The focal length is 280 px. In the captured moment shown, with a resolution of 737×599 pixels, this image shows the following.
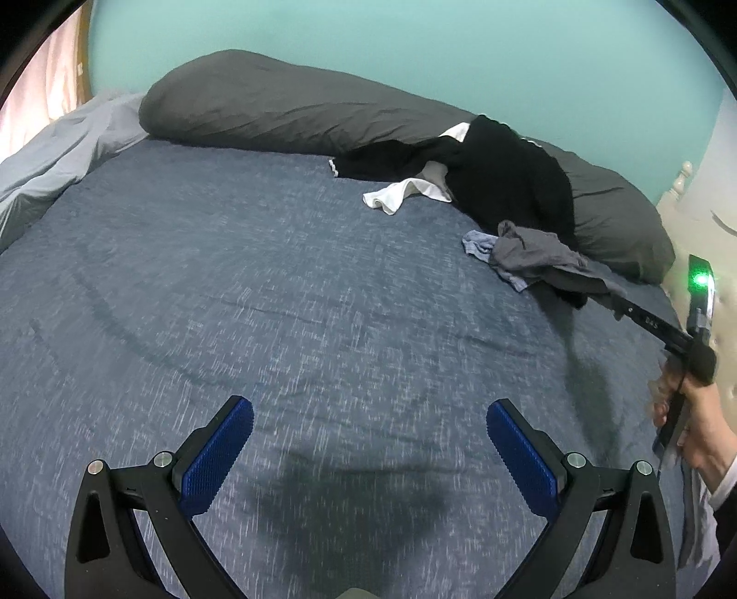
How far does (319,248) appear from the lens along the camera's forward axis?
40.0 cm

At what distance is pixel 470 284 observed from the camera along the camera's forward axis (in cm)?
43.6

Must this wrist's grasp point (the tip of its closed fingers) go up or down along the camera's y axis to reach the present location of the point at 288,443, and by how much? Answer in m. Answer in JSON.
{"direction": "down", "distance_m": 0.083}

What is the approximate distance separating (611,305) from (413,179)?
433 millimetres

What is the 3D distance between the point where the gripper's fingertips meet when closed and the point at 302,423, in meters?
0.150

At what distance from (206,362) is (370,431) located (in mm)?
182

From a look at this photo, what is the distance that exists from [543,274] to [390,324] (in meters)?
0.300

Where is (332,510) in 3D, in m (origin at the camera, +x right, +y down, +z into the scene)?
(-0.033, 0.172, 0.205)

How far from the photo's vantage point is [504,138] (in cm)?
54.3

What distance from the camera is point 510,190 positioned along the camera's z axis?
539 mm

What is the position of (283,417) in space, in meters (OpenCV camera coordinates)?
(-0.082, 0.097, 0.248)

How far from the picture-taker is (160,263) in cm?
31.5

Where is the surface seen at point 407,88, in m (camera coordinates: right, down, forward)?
(0.113, -0.689, 0.657)

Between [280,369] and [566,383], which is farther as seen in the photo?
[566,383]

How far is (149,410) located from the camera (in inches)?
8.15

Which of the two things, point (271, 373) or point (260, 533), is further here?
point (271, 373)

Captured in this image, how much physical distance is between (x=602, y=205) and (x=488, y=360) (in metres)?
0.668

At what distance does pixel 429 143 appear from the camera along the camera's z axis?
0.513 m

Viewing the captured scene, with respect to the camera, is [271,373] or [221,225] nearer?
[271,373]

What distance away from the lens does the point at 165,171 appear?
0.453 meters

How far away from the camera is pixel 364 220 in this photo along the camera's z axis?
1.530 ft

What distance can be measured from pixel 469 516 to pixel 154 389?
34.5cm

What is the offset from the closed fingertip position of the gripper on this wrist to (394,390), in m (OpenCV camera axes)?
(0.026, 0.046, 0.164)

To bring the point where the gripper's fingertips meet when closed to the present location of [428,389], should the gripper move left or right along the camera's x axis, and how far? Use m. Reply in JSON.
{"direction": "right", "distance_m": 0.065}

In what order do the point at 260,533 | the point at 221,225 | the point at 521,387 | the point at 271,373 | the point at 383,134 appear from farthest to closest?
the point at 383,134
the point at 221,225
the point at 521,387
the point at 271,373
the point at 260,533

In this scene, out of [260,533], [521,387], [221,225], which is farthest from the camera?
[221,225]

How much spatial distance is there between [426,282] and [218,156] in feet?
1.813
